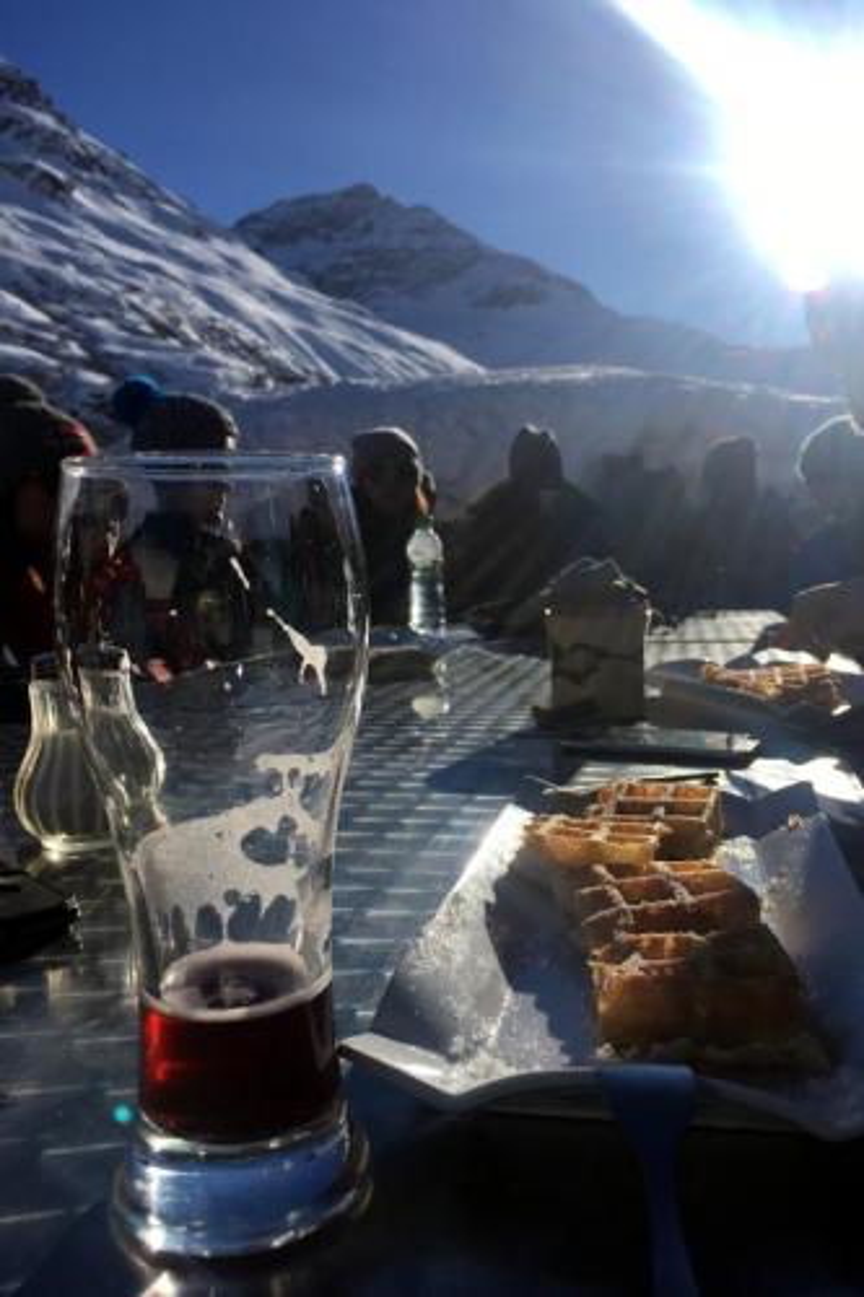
Would you say the plastic water bottle seen at (426,579) sits under 630 cm away from the camera? Write 1 for yes and 0 for no.
1

Would you say the spot at pixel (808,696) sits under 300 cm away from the camera? Write 1 for yes and 0 for no.
1

Would you say the spot at pixel (162,756) sits under 76 cm away from the camera? Write 1 for yes and 0 for no.
0

